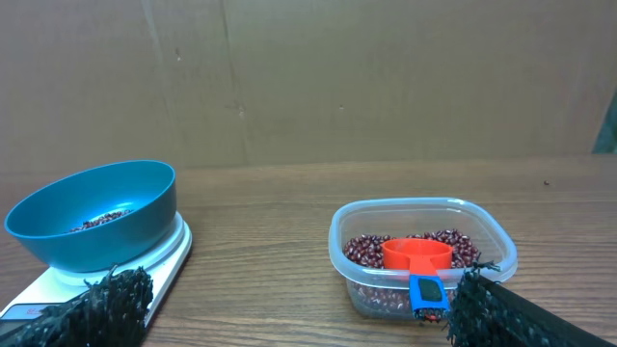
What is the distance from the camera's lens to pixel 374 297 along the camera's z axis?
27.2 centimetres

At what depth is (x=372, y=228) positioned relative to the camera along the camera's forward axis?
1.152 ft

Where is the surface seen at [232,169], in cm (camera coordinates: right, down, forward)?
(-14.9, -0.6, 63.9)

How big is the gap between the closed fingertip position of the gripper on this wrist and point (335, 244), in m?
0.196

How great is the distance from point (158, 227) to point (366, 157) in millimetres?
406

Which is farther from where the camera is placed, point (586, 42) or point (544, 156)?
point (544, 156)

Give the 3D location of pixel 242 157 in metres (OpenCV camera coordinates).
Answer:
(-0.131, -0.030, 0.645)

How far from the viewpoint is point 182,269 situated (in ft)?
1.243

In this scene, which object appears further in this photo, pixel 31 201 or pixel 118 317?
pixel 31 201

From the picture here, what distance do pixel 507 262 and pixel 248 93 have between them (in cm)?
48.3

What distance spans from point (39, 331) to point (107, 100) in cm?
67.7

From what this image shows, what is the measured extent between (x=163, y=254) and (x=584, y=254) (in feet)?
1.567

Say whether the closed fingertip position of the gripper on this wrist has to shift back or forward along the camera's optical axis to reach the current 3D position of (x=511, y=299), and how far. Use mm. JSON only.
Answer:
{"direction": "back", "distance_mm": 21}

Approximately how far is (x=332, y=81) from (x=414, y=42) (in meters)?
0.150

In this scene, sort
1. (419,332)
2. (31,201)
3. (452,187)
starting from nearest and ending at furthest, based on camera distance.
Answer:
(419,332)
(31,201)
(452,187)

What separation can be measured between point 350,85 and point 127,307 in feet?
1.742

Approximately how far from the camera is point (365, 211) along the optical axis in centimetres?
34.4

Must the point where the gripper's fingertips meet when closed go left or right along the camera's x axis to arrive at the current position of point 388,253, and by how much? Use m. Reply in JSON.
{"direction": "right", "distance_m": 0.077}

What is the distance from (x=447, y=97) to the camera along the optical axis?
556 millimetres

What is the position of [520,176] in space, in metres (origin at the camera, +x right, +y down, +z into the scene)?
(0.359, 0.008, 0.521)

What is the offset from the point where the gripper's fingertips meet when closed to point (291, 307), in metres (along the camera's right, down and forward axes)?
(-0.014, 0.103, 0.221)

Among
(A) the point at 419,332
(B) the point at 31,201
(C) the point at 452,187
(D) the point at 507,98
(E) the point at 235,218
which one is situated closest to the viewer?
(A) the point at 419,332

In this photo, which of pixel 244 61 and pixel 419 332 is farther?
pixel 244 61

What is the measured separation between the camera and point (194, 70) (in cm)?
57.5

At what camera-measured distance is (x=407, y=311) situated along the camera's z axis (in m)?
0.276

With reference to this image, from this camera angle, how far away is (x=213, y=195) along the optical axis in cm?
54.5

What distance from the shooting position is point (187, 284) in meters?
0.355
